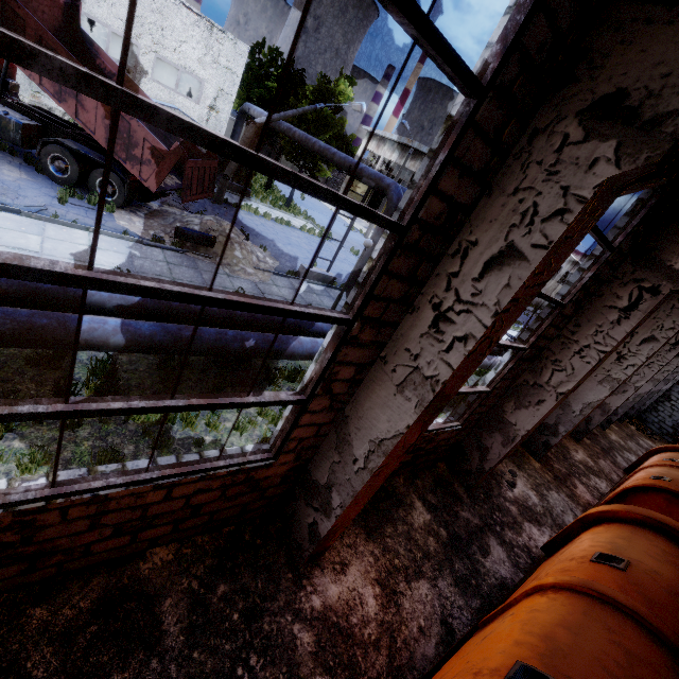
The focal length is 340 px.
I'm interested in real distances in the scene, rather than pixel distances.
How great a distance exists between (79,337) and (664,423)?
98.8 feet

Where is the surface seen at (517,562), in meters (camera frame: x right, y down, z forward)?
(3.49, 4.39, 6.67)

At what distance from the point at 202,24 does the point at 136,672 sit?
26.2m

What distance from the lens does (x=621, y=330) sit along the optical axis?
5.88 meters

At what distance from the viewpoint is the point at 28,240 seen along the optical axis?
27.7 ft

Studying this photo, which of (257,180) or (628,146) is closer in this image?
(628,146)

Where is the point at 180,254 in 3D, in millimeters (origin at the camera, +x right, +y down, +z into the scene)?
(-5530, -2977, 11836)

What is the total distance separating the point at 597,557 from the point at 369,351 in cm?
474

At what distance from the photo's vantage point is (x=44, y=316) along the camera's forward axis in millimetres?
5000

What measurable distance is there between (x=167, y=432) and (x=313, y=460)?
2.93 m

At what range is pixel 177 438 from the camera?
5883mm

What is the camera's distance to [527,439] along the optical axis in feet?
35.6

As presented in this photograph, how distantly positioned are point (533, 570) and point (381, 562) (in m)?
3.45

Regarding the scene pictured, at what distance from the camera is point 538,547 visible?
730 centimetres

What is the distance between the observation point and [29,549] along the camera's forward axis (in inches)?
117

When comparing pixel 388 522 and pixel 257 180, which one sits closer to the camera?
pixel 388 522

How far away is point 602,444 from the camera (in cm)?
1473

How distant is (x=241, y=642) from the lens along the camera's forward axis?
3738 mm

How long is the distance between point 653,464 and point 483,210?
12.2 m

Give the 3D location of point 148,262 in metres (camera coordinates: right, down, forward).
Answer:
(-5.82, -2.34, 10.31)

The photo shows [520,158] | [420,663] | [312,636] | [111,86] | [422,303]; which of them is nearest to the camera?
[111,86]

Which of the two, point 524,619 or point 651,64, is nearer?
point 651,64

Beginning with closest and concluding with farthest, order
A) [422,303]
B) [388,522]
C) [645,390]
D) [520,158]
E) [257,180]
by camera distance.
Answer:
1. [520,158]
2. [422,303]
3. [388,522]
4. [645,390]
5. [257,180]
